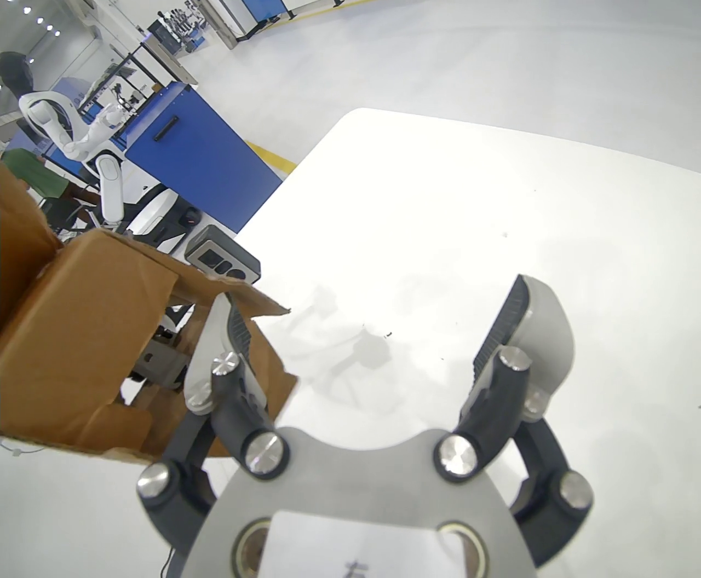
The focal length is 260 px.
If you measured from the camera, would the table seen at (493, 192) or the carton seen at (82, 328) be closer? Tell me briefly. -> The carton, by the look of it.
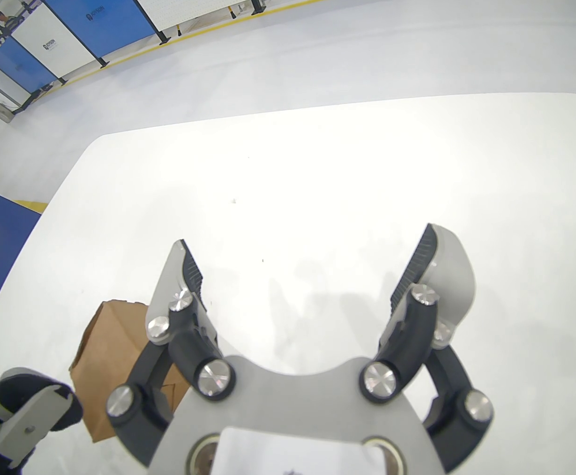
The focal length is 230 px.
If you measured from the camera, would the small brown carton seen at (108, 346) or point (175, 218) be closer? Reply in plain English. -> The small brown carton seen at (108, 346), by the look of it.
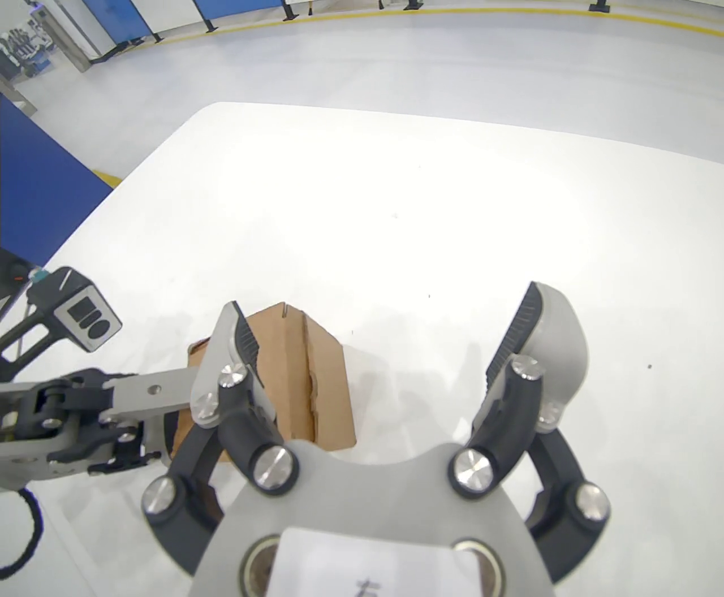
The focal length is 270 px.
If you measured from the camera, would point (298, 296) or the carton seen at (316, 379) be closer? Tell me briefly. -> The carton seen at (316, 379), by the look of it.
